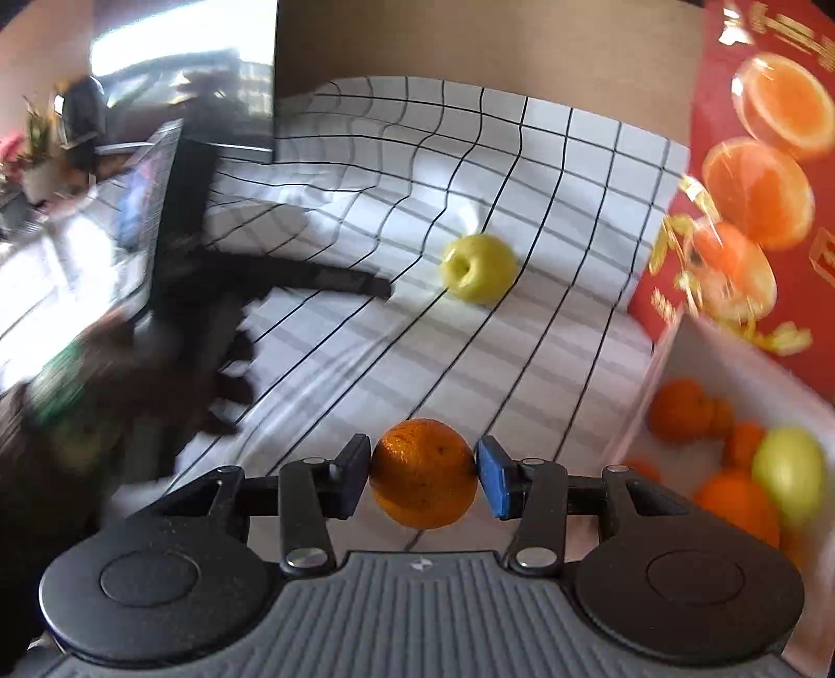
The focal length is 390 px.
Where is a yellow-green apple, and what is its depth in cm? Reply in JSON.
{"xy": [479, 267], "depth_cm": 29.5}
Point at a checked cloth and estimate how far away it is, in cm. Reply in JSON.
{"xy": [548, 172], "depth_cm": 33.7}
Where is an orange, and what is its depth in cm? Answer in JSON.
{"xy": [422, 472], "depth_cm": 11.1}
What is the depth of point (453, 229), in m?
0.35
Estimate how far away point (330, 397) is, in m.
0.27
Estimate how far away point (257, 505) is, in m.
0.08
